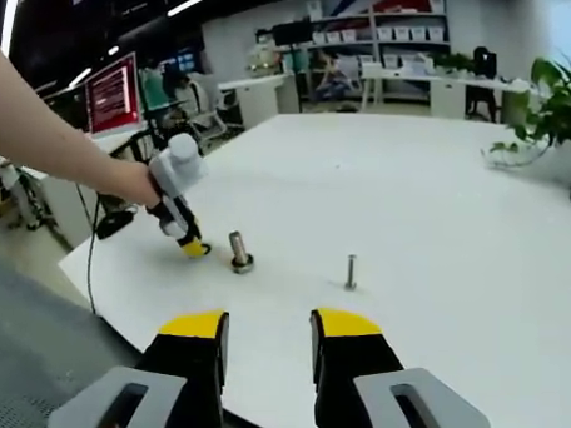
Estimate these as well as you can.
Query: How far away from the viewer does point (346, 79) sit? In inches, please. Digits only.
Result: 171
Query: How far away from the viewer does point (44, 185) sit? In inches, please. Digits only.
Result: 57
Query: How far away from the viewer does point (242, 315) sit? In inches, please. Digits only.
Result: 13
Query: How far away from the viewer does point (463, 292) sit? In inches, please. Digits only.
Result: 12
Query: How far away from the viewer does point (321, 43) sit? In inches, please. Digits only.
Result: 179
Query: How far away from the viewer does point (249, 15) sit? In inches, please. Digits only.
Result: 180
